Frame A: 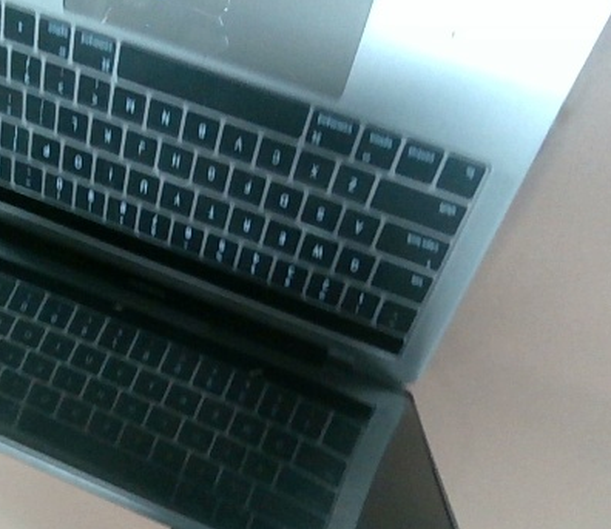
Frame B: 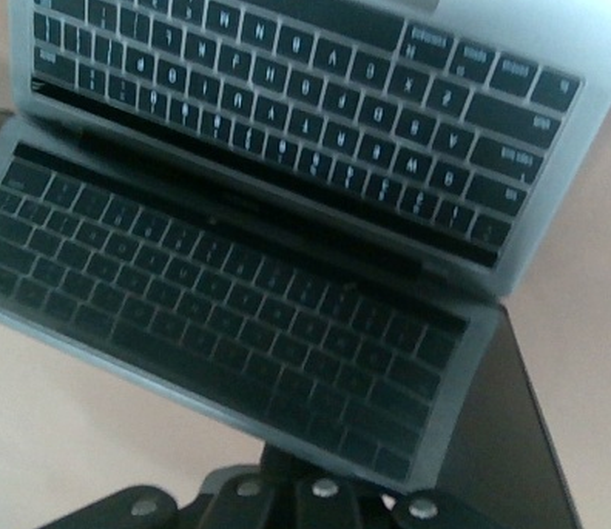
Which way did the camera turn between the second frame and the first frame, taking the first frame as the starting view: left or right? left
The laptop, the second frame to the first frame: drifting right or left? left
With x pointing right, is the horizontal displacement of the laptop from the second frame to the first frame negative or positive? negative
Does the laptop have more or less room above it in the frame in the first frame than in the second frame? more
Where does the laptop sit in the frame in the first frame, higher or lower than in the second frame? lower
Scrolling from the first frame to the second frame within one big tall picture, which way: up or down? down
